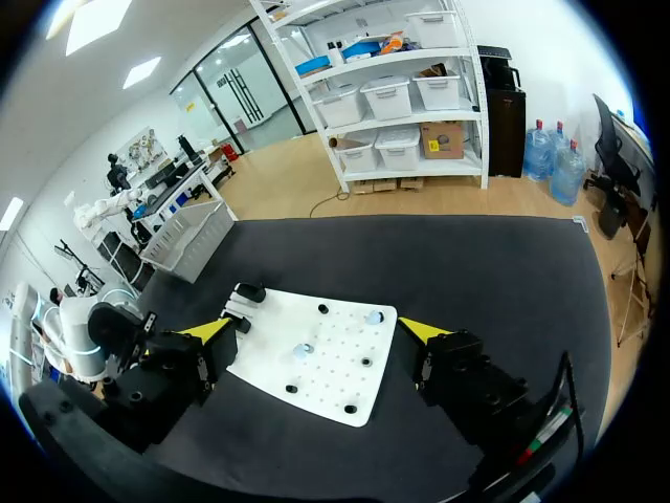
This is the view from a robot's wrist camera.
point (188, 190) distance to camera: 3.46 m
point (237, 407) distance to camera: 0.24 m
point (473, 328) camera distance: 0.21 m
